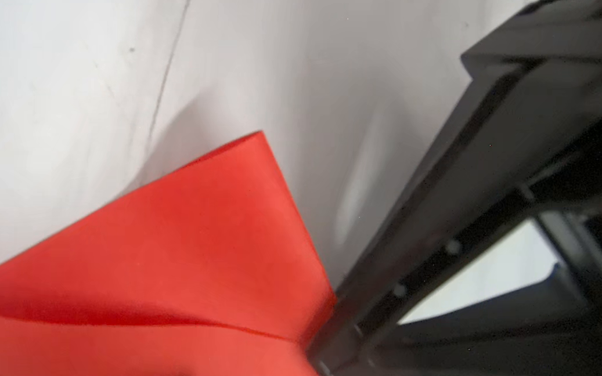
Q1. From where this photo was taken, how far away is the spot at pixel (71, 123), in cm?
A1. 8.0 centimetres

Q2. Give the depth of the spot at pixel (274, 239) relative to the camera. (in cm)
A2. 10.7 centimetres

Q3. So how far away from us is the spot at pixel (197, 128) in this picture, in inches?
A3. 3.9 inches

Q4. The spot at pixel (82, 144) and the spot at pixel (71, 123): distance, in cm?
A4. 0.5 centimetres

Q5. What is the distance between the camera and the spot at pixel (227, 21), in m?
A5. 0.105 metres

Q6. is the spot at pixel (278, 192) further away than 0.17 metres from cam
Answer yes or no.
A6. no

